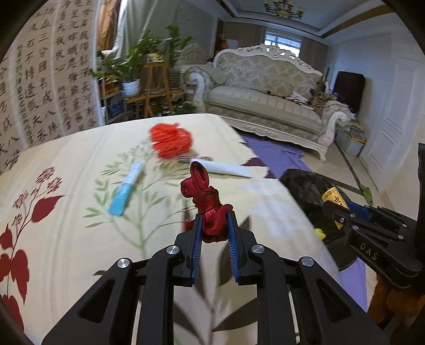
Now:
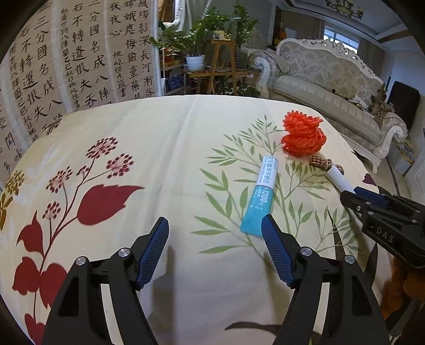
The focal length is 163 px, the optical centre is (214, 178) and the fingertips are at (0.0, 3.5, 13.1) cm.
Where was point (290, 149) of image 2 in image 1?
[161, 154]
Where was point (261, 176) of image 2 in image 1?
[127, 177]
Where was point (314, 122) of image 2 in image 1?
[170, 128]
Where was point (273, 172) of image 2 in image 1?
[136, 173]
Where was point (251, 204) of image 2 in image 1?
[116, 196]
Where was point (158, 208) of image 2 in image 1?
[69, 206]
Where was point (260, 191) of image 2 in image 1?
[123, 187]
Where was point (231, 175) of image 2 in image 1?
[112, 180]
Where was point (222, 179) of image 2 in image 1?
[106, 183]
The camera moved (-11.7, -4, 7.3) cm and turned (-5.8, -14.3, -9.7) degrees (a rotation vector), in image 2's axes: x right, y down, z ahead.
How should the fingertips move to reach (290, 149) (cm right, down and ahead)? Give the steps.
Match in image 1: (161, 154)
Lens distortion: too large to triangulate
Depth by eye ≈ 20.4 cm
Right of the camera ≈ 10.5 cm
Down from the camera ≈ -4.0 cm
From the fingertips = (right, down, depth) - fingertips = (10.5, -4.0, 20.4) - (0.0, 3.5, 13.1) = (10.5, -7.5, 7.3) cm
Between the fingers? no
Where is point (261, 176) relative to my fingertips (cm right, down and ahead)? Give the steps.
Match in image 1: (127, 177)
Lens distortion: too large to triangulate
Depth by eye ≈ 16.4 cm
Right of the camera ≈ 4.9 cm
Down from the camera ≈ -0.2 cm
From the fingertips = (right, down, depth) - fingertips = (4.9, -0.2, 16.4) - (0.0, 3.5, 13.1) = (4.9, -3.7, 3.3) cm
Between the fingers? no
